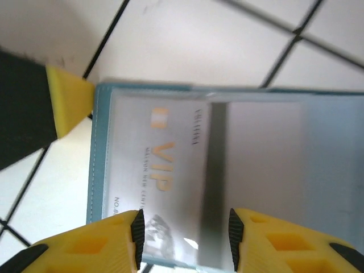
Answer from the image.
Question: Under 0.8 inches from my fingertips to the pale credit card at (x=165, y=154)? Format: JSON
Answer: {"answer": false}

